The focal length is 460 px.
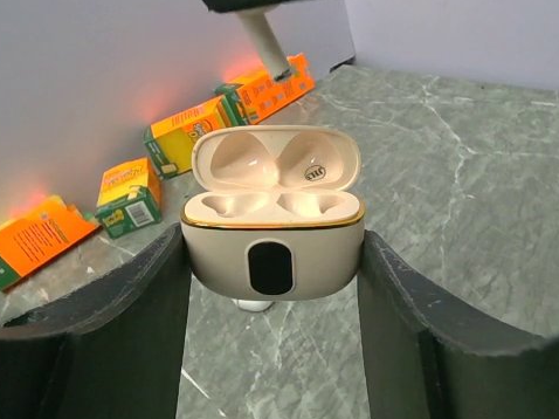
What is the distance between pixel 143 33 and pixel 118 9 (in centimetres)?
4.8

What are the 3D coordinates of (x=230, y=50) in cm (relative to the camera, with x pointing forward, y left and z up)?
(79.4, 8.5, 27.8)

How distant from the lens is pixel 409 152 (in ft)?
1.980

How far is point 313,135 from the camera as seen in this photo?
0.473 feet

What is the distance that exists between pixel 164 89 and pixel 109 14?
13.8cm

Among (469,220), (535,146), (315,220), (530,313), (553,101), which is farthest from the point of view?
(553,101)

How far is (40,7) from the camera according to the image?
23.48 inches

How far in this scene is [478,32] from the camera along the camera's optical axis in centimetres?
70.0

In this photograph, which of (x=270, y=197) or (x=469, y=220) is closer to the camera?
(x=270, y=197)

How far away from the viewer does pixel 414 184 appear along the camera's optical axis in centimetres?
54.7

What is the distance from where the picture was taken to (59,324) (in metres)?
0.075

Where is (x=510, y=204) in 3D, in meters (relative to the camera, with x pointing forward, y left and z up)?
(0.477, -0.247, 0.006)

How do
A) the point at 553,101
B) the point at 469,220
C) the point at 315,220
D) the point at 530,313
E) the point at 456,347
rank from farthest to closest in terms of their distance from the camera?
the point at 553,101 > the point at 469,220 > the point at 530,313 > the point at 315,220 > the point at 456,347

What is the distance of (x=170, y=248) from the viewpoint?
4.80 inches

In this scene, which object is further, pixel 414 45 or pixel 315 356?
pixel 414 45

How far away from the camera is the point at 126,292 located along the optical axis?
0.093 meters

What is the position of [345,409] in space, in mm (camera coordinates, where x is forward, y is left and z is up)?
(360, -52, -155)

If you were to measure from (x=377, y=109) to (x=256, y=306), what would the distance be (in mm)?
410

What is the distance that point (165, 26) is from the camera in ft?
2.324

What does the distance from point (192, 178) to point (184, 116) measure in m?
0.099

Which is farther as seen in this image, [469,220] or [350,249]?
[469,220]

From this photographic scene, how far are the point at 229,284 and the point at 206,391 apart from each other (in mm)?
311

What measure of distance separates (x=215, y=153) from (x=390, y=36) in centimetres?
79.2
